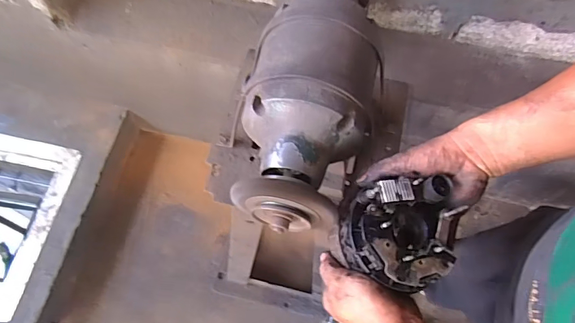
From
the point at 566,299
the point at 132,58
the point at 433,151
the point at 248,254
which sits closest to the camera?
the point at 566,299

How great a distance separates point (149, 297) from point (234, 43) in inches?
31.87

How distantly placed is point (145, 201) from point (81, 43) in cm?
56.1

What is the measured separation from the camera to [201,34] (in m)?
1.102

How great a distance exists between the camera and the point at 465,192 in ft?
1.579

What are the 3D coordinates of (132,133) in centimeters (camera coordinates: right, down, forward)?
(-54.8, -9.9, 147.3)

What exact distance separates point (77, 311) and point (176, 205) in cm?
43.8

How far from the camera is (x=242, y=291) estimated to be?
131.5 centimetres

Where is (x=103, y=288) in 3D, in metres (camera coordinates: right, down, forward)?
(-0.596, 0.413, 1.351)

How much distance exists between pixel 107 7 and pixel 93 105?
0.430 metres

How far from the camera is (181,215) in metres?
1.404

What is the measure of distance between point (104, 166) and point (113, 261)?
1.058 feet

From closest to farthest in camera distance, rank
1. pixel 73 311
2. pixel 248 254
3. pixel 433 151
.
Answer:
pixel 433 151 < pixel 248 254 < pixel 73 311

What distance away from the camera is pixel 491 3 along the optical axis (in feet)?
3.209

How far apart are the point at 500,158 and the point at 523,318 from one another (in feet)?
0.549

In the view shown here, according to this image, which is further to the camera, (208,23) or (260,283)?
(260,283)

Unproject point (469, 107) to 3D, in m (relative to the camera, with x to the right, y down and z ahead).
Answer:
(0.459, -0.136, 1.053)

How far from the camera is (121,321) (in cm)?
125.3

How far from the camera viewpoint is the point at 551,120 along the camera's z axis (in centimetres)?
42.8

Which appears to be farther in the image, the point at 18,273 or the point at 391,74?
the point at 18,273

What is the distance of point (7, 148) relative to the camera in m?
1.376

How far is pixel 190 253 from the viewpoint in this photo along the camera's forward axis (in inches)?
53.62

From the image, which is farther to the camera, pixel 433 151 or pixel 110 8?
pixel 110 8
